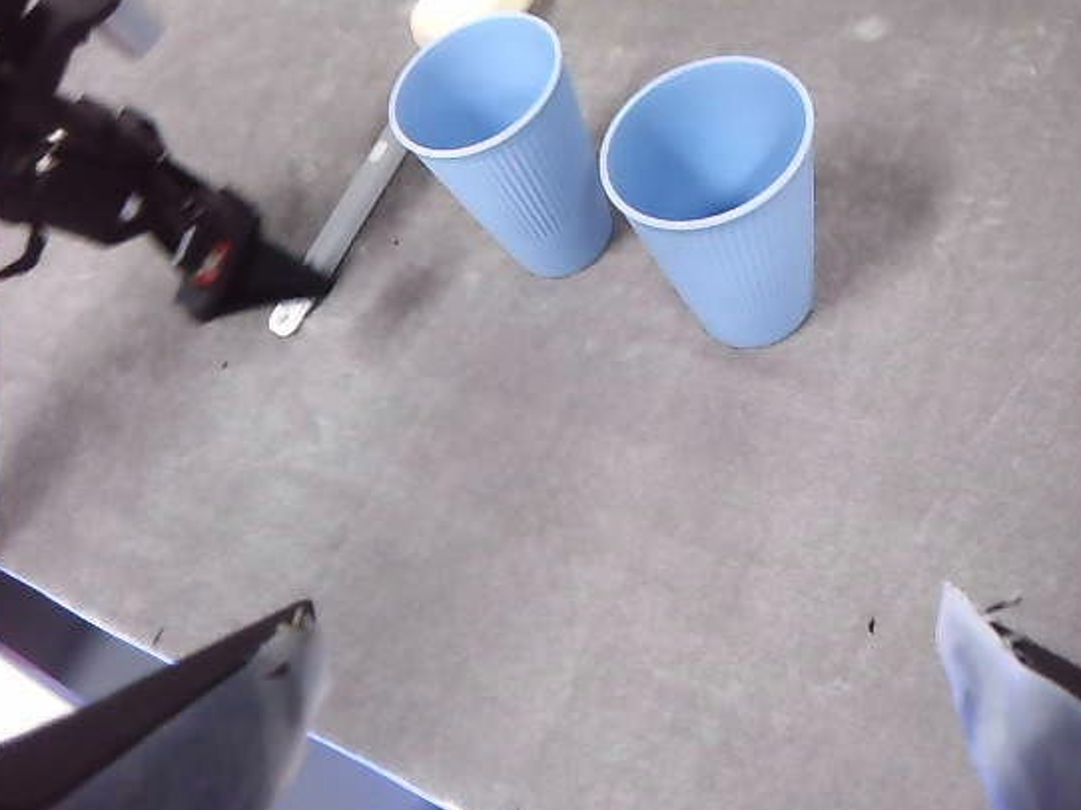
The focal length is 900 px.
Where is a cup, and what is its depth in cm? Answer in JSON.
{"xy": [709, 152], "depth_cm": 38.6}
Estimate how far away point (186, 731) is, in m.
0.09
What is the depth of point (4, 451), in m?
0.56
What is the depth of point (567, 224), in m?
0.44
